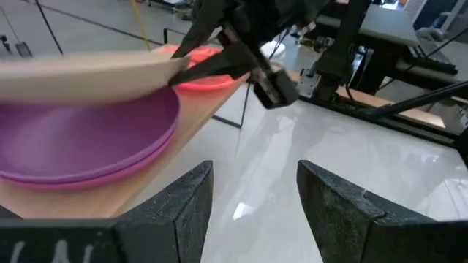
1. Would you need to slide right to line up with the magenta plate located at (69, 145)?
nope
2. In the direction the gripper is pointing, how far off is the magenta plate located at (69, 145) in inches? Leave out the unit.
5.5
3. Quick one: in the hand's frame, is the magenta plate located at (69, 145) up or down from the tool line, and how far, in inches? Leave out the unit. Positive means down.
1.7
